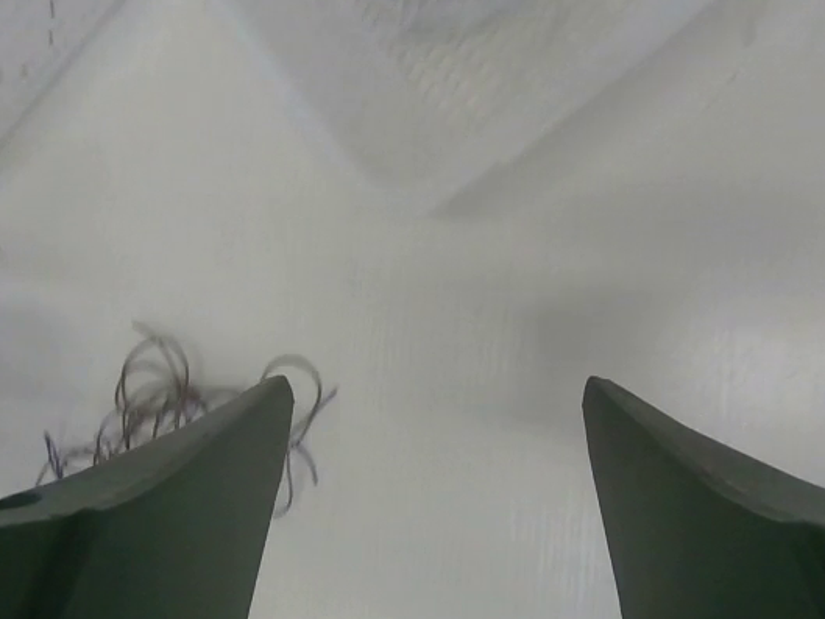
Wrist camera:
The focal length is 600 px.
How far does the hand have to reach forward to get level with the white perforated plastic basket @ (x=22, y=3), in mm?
Approx. 305 mm

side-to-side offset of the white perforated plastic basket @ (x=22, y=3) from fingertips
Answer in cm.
Left 26.0 cm

